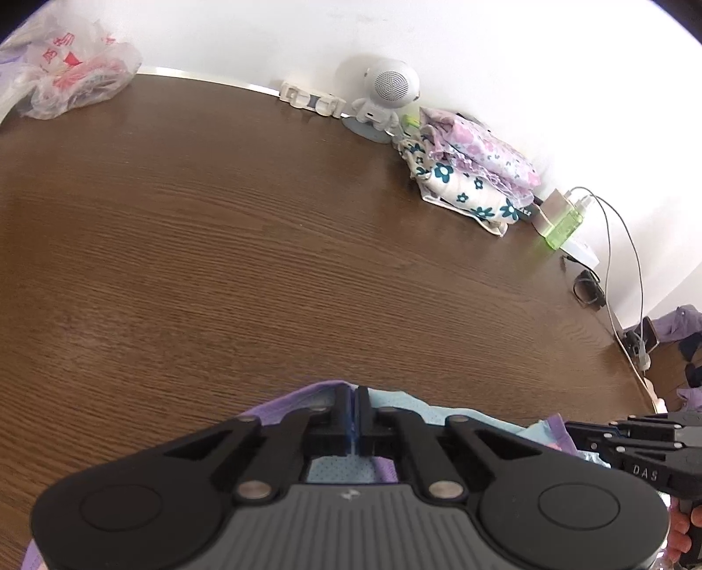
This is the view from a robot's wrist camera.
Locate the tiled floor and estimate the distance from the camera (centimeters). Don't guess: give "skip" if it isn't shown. skip
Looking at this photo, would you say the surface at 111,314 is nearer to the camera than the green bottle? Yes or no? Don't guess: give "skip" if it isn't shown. yes
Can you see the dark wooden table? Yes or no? yes
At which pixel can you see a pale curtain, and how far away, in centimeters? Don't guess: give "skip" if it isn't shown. skip
